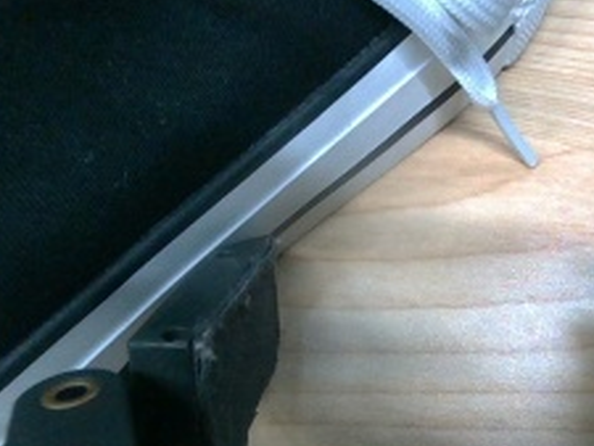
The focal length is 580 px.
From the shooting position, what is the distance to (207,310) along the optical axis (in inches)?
2.84

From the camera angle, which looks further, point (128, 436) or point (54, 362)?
point (54, 362)

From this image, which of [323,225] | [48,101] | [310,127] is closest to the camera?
[48,101]

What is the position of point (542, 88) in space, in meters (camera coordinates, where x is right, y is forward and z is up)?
(0.059, 0.133, 0.033)

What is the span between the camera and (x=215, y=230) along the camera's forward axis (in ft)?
0.30

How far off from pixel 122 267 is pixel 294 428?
40mm

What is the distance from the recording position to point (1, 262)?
84 millimetres

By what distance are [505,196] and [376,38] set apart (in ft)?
0.14

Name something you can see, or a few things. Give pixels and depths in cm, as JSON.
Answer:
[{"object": "black canvas sneaker", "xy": [33, 135], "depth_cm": 8.0}]

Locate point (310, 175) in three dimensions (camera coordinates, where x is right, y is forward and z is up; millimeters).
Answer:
(3, 105, 8)

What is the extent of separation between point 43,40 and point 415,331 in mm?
74

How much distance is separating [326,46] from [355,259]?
4.2cm

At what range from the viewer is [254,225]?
0.10 m

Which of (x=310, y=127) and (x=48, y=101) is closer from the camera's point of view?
(x=48, y=101)

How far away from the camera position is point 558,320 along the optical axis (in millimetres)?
102

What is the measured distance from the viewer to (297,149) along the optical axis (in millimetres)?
100

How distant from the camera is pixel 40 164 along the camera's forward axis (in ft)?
0.27

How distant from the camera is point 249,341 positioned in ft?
0.26
